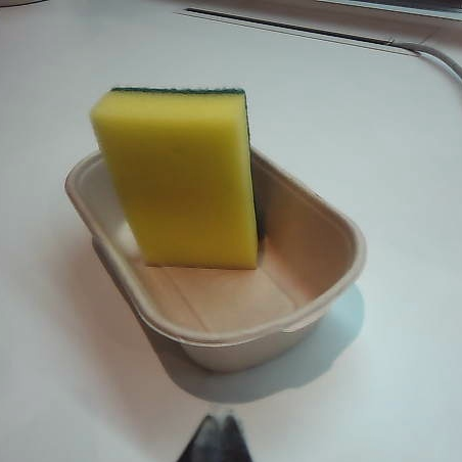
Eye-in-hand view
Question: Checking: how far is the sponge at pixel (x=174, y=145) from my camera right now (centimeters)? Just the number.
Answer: 22.0

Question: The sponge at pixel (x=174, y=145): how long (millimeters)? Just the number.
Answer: 103

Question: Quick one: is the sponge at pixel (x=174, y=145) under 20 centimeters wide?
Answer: Yes.

